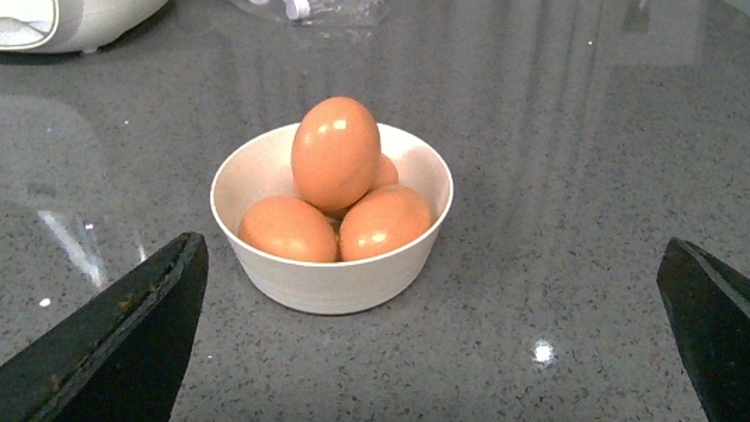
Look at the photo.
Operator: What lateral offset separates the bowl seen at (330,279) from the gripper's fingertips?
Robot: left 0.029 m
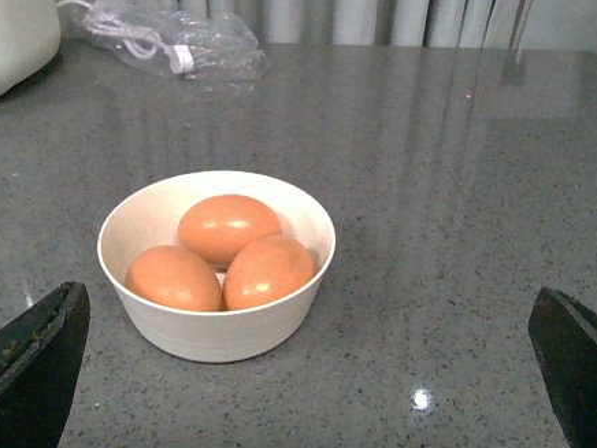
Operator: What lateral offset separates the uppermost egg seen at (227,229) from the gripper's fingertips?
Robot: left 0.024 m
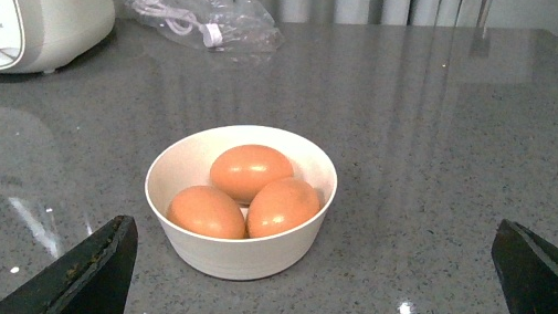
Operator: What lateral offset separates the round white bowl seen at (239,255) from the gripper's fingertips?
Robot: left 0.026 m
